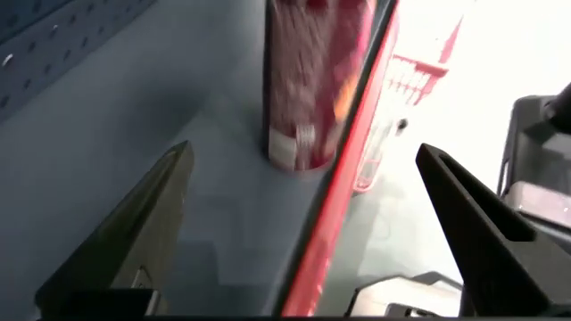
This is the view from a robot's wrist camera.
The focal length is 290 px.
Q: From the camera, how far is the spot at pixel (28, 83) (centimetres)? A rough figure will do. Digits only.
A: 27
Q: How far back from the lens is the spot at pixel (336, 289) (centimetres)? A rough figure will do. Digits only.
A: 104
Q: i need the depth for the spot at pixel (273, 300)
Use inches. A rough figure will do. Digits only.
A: 7
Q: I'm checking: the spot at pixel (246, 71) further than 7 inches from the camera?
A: yes
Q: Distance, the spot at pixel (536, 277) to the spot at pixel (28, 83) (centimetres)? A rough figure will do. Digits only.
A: 37
